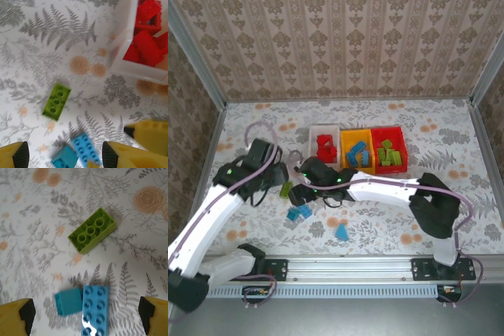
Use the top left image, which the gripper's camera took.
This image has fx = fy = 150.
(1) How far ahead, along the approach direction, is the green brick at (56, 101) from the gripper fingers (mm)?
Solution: approx. 168 millimetres
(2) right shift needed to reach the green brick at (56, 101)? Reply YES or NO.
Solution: NO
